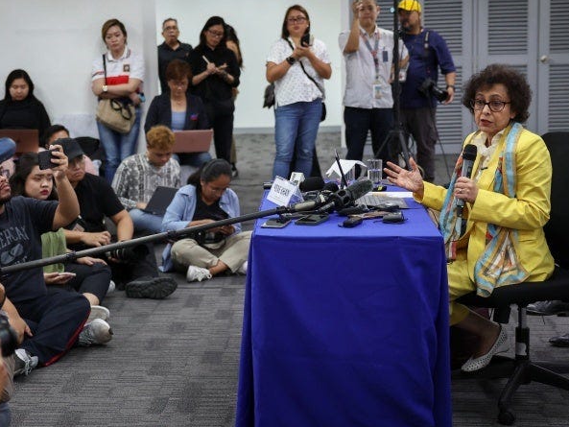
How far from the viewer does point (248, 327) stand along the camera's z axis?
119 inches

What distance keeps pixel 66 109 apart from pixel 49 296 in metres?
4.39

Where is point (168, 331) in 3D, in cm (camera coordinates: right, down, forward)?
(-57, 57, 457)

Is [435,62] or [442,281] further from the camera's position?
[435,62]

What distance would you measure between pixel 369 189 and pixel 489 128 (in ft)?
1.58

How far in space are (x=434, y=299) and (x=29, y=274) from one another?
1.96 meters

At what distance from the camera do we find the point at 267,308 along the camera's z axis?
293 cm

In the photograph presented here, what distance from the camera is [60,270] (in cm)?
494

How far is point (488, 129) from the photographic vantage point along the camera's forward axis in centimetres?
338

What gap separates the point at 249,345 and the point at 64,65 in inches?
229

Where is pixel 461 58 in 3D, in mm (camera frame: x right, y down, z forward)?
(2005, -1769, 10770)

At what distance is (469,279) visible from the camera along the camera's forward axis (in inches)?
129

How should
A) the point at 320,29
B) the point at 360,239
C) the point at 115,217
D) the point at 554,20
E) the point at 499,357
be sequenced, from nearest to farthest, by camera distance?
the point at 360,239 < the point at 499,357 < the point at 115,217 < the point at 554,20 < the point at 320,29

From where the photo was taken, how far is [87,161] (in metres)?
6.13

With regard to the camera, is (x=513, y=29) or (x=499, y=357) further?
(x=513, y=29)

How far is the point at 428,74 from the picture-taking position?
7.62 metres

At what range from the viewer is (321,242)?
2.90m

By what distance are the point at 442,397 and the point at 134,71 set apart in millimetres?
5535

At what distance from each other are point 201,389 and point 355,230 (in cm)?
115

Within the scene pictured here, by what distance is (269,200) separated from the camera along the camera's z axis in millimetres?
3407

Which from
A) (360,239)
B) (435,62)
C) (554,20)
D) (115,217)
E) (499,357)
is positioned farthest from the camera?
(554,20)

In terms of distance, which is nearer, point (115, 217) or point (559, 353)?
point (559, 353)

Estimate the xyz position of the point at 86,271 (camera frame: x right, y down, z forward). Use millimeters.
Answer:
(-1071, 312, 5060)
